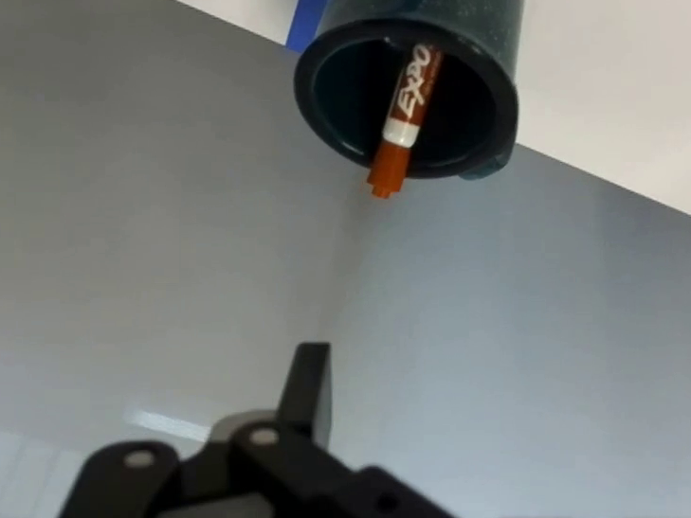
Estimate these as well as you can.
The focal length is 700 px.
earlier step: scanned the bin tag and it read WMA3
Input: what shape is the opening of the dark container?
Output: the opening is round.
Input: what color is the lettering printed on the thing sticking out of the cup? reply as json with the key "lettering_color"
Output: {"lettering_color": "white"}
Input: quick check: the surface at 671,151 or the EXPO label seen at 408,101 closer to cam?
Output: the EXPO label seen at 408,101
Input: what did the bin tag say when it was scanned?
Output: the bin tag read WMA3.
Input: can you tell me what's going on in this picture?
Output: a black gripper is near a dark cup lying on its side with an orange-capped expo marker poking out, over a shiny grey surface.
